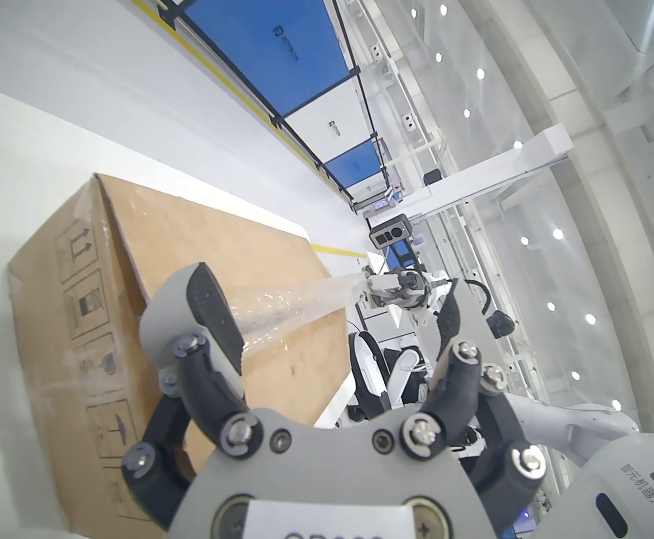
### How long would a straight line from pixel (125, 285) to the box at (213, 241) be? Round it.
9 centimeters

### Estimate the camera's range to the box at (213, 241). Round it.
22 centimeters

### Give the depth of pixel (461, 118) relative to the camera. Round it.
557 centimeters

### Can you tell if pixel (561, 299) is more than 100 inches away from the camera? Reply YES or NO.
YES

